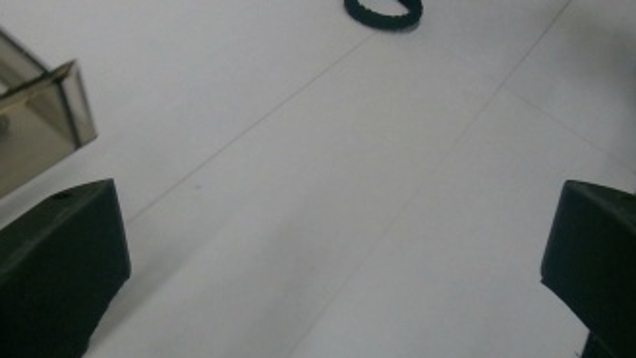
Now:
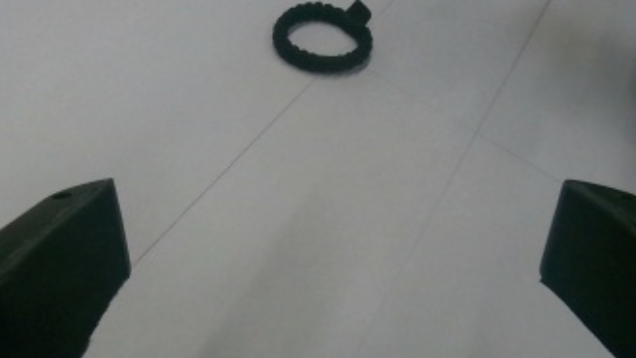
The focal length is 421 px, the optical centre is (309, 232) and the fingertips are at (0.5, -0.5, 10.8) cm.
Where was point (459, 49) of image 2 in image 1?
[493, 24]
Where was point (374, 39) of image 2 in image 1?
[423, 8]
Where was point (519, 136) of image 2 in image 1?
[537, 91]
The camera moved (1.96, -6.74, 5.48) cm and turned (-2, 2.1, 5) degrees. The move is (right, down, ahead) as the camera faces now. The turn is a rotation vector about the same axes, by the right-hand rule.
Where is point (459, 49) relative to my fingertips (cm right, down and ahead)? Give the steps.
Same point in image 1: (493, 24)
Lens distortion: small
Without the rotation = (493, 24) rotated by (2, -2.1, -5) degrees = (459, -6)
Shift in y = -6 − 49 = -55 px
Pixels from centre = -6 − 232 = -238 px
Depth = (focal length × move down − pixels from centre × move ahead) / shift = (421 × (-6.74) − (-238) × 5.48) / (-55) = (-2837.54 − (-1304.24)) / (-55) = -1533.3 / (-55) = 27.9 cm
Right of the camera = (x − centre x) × depth / focal length = (459 − 309) × 27.9 / 421 = 9.9 cm
Down from the camera = (y − centre y) × depth / focal length = (49 − 232) × 27.9 / 421 = -12.1 cm
From the fingertips = (right, down, depth) − fingertips = (9.9, -12.1, 27.9) − (0.5, -0.5, 10.8) = (9.4, -11.6, 17.1) cm
Is that point where the fingertips would close? no
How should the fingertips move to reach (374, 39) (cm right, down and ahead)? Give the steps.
Same point in image 1: (423, 8)
Lens distortion: small
Without the rotation = (423, 8) rotated by (2, -2.1, -5) degrees = (388, -18)
Shift in y = -18 − 39 = -57 px
Pixels from centre = -18 − 232 = -250 px
Depth = (focal length × move down − pixels from centre × move ahead) / shift = (421 × (-6.74) − (-250) × 5.48) / (-57) = (-2837.54 − (-1370)) / (-57) = -1467.54 / (-57) = 25.7 cm
Right of the camera = (x − centre x) × depth / focal length = (374 − 309) × 25.7 / 421 = 4.0 cm
Down from the camera = (y − centre y) × depth / focal length = (39 − 232) × 25.7 / 421 = -11.8 cm
From the fingertips = (right, down, depth) − fingertips = (4.0, -11.8, 25.7) − (0.5, -0.5, 10.8) = (3.5, -11.3, 14.9) cm
Is that point where the fingertips would close? no
